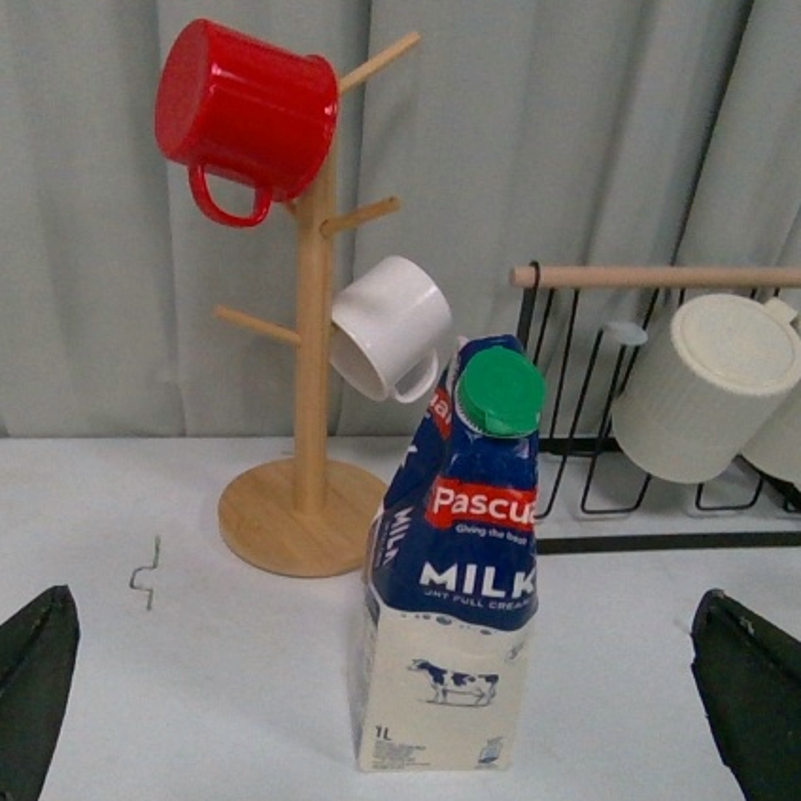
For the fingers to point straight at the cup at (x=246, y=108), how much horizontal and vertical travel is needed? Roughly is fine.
left 3 cm, then up 3 cm
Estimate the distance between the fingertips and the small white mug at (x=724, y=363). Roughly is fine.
39 cm
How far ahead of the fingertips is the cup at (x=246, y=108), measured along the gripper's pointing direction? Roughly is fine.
30 cm
